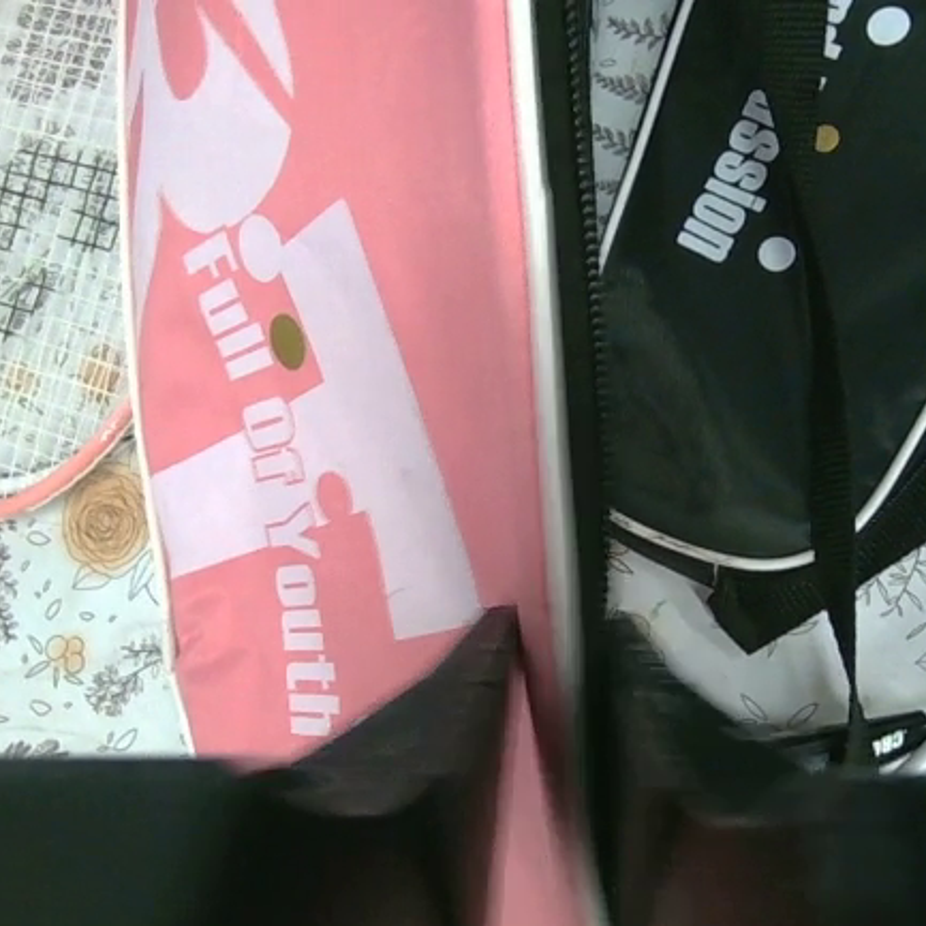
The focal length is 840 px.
Q1. Hit the pink-rimmed racket at (1, 261) from its left side, as seen in the image: would it move toward the picture's middle?
A1. yes

Q2. Tapping the pink-rimmed racket at (1, 261) on its left edge sends it which way, away from the centre or toward the centre of the image?
A2. toward the centre

